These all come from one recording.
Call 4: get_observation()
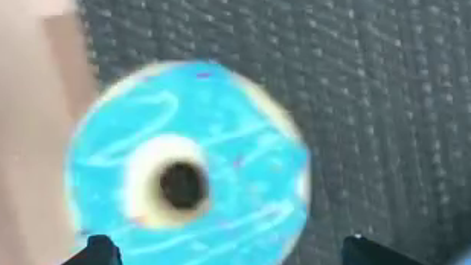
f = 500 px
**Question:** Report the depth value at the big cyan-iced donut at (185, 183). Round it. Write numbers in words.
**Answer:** fourteen centimetres

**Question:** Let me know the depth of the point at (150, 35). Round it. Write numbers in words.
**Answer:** seventeen centimetres

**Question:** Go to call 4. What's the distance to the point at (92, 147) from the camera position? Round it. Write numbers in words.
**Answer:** fourteen centimetres

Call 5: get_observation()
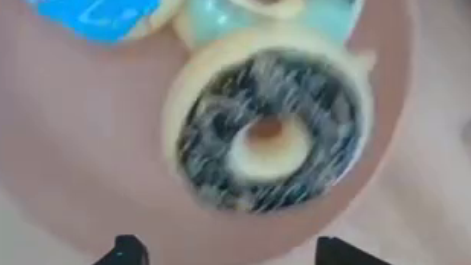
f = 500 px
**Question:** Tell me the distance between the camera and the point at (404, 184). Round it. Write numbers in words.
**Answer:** twenty-five centimetres

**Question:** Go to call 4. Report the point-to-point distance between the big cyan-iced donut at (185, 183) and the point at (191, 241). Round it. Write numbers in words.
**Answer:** two centimetres

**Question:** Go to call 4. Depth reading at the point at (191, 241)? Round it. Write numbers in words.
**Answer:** fourteen centimetres

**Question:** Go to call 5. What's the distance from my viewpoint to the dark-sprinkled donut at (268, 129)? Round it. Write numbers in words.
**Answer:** eighteen centimetres

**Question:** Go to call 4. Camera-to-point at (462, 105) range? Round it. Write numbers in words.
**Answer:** eighteen centimetres

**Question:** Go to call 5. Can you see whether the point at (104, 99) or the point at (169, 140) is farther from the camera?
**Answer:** the point at (104, 99)

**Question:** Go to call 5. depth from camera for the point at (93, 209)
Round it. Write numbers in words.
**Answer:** twenty-one centimetres

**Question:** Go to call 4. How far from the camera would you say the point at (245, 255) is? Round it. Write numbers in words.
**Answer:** fifteen centimetres

